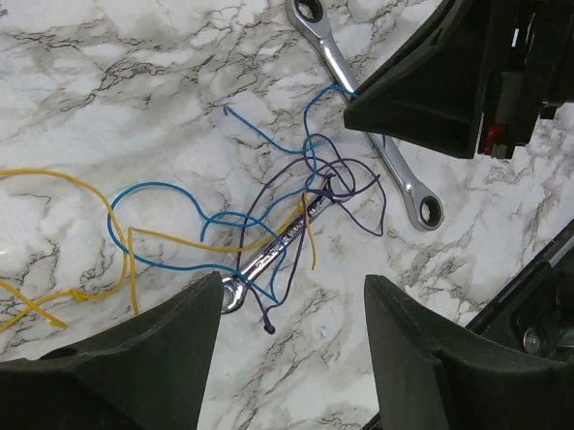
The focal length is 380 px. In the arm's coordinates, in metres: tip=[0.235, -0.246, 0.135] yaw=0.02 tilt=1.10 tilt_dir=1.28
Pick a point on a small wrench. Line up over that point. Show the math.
Small wrench: pixel (276, 254)
Going straight down, the gripper lands at: (209, 286)
Offset right in the picture ≈ 0.046 m
Offset up in the picture ≈ 0.024 m
Picture right, in the arm's axes = (cos(yaw), sin(yaw)) = (cos(0.02), sin(0.02)) = (1.000, 0.020)
Picture up, in the arm's axes = (-sin(yaw), cos(yaw)) = (-0.020, 1.000)
Move = offset right × picture right + offset up × picture up = 0.046 × (1.000, 0.020) + 0.024 × (-0.020, 1.000) = (0.046, 0.025) m
Goal = tip + move = (0.235, -0.246) + (0.046, 0.025) = (0.281, -0.221) m
Length of the move = √(0.046² + 0.025²) = 0.052 m
Lined up already (within 0.02 m)? 0.052 ≥ 0.02, so no
